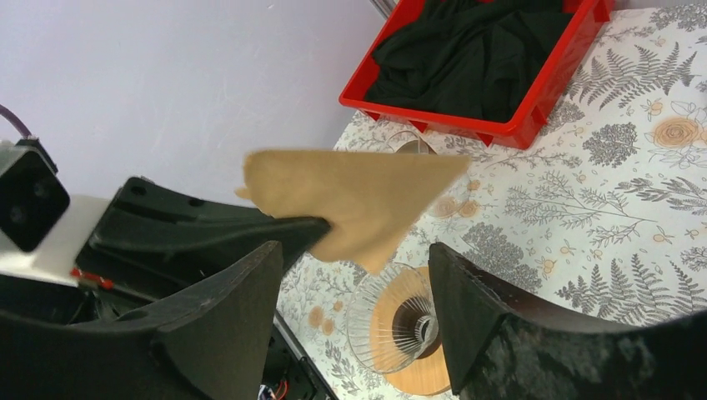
[INFO] depth at the point at 362,112 (cm): 79.1
[INFO] camera-nearest of the point at 544,181 and the point at 77,208: point at 77,208
[INFO] camera distance the point at 119,68 minus the point at 311,170 (cm): 46.9
[INFO] nearer of the point at 421,381 and the point at 455,151: point at 421,381
[INFO] real distance the point at 544,181 to the point at 119,68 (cm): 71.6
[INFO] 3D dist the point at 311,170 to the point at 77,208 (cm): 14.4
